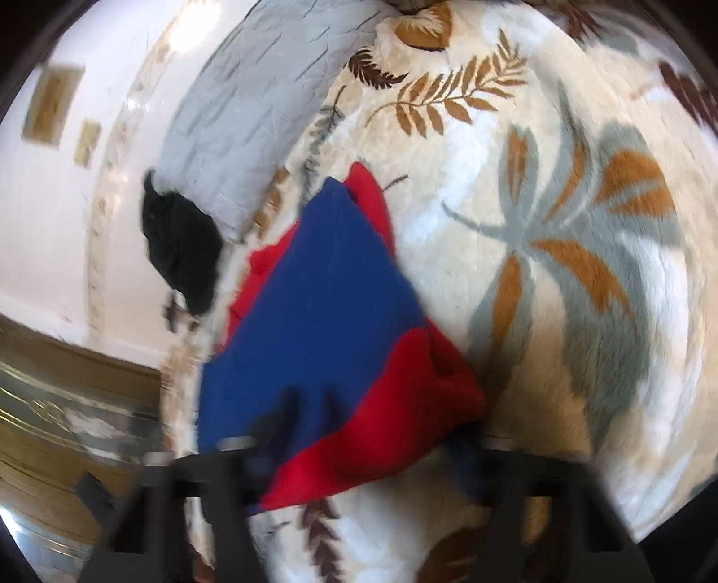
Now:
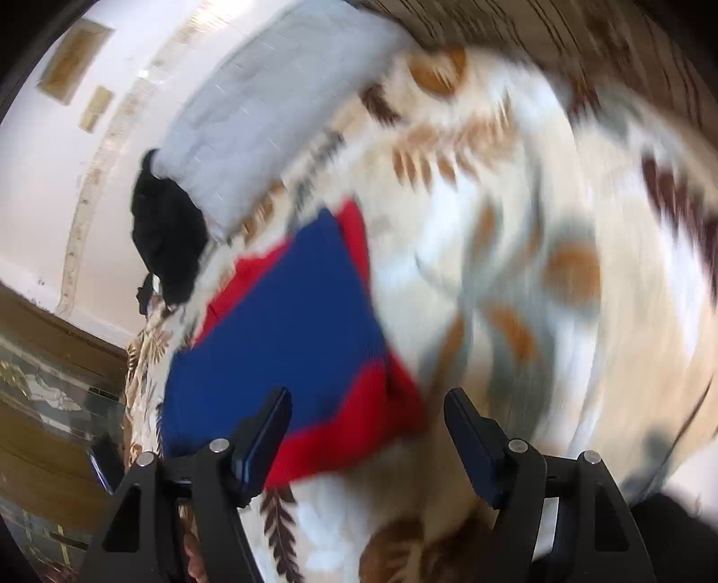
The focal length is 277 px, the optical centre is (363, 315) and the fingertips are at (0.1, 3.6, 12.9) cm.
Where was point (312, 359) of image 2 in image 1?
[337, 344]
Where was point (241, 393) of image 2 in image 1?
[267, 396]
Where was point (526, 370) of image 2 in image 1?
[610, 314]
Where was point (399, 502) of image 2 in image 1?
[461, 510]
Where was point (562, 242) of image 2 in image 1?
[614, 154]
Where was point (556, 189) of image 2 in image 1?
[586, 101]
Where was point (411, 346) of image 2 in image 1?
[455, 306]
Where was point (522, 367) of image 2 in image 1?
[604, 311]
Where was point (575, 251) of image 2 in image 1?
[632, 161]
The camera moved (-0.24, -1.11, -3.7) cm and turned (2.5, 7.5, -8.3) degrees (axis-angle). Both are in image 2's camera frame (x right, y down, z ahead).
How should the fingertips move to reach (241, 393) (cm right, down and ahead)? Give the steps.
Match in image 1: (267, 396)
Lens distortion: too large to triangulate
Estimated depth ≈ 24.5 cm
Right of the camera ≈ -12.0 cm
Down from the camera ≈ 7.7 cm
Offset = (right, down, depth) − fingertips = (-12.0, 7.7, 24.5) − (0.1, 3.6, 12.9) = (-12.1, 4.1, 11.6) cm
Between the fingers? no
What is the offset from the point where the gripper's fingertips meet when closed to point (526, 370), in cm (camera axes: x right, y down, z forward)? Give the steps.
Match in image 1: (610, 314)
Lens distortion: too large to triangulate
Estimated depth ≈ 11.8 cm
Right of the camera ≈ 8.0 cm
Down from the camera ≈ 2.7 cm
Offset = (right, down, depth) − fingertips = (8.0, 2.7, 11.8) − (0.1, 3.6, 12.9) = (7.9, -0.9, -1.1) cm
Between the fingers? no
